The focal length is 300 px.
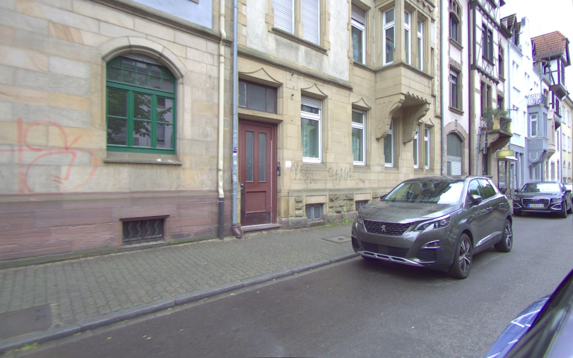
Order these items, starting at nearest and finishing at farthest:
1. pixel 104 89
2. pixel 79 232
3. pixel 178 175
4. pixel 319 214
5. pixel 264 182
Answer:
pixel 79 232 → pixel 104 89 → pixel 178 175 → pixel 264 182 → pixel 319 214

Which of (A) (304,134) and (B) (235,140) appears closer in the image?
(B) (235,140)

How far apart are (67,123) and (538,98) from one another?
37.8 metres

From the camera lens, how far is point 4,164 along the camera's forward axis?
15.2ft

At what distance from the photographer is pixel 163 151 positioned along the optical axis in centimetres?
641

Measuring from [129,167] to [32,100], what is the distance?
5.85ft

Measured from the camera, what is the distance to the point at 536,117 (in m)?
26.3

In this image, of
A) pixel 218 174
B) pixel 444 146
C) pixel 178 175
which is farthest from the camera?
pixel 444 146

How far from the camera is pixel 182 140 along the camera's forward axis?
6.44m

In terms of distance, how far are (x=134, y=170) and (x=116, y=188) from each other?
0.46 meters

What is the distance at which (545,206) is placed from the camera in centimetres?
1240

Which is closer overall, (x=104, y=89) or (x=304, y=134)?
(x=104, y=89)

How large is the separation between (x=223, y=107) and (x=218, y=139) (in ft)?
2.51

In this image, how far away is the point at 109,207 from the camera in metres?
5.47

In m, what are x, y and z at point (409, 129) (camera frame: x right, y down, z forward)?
(5.22, -1.85, 12.19)

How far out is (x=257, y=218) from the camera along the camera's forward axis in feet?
26.0

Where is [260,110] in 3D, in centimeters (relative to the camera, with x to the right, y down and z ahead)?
(-60, -169, 795)

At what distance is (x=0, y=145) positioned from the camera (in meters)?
4.60

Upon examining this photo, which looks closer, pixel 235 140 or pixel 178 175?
pixel 178 175

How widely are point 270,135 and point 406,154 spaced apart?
7.02 metres

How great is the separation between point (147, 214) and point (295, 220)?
394 centimetres

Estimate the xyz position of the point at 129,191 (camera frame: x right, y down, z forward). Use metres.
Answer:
(-2.96, 0.31, 5.74)

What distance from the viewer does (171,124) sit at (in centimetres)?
652
